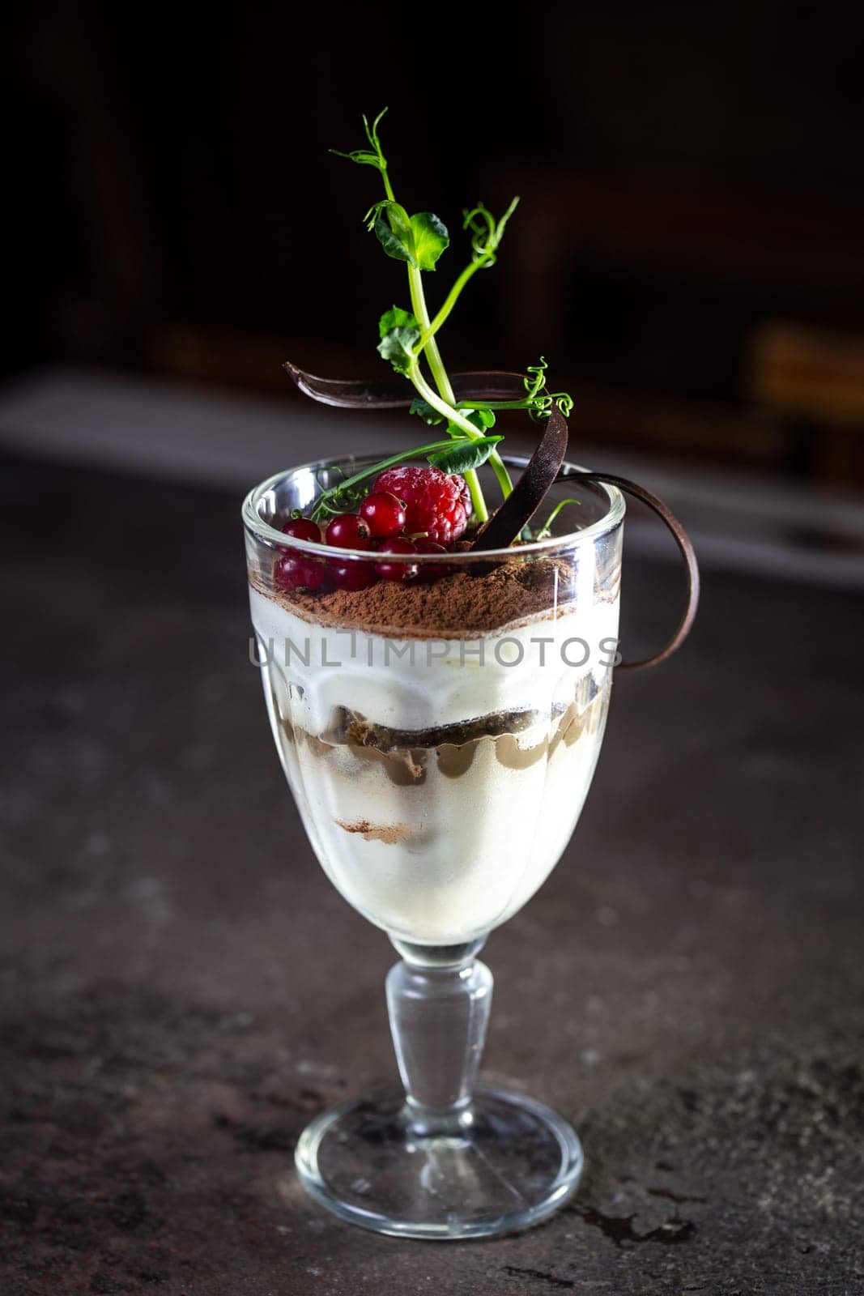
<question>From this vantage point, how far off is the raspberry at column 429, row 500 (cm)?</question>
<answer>Roughly 49.1 centimeters.</answer>
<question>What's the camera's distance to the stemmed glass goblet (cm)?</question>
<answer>Roughly 50.1 centimeters.</answer>
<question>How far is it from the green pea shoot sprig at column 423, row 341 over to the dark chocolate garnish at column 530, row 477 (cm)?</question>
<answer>Roughly 3.7 centimeters.</answer>
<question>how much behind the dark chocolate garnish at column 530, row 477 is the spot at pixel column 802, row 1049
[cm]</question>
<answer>Roughly 10.0 centimeters.</answer>
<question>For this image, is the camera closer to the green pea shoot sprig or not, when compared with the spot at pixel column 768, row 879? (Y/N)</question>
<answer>Y.</answer>
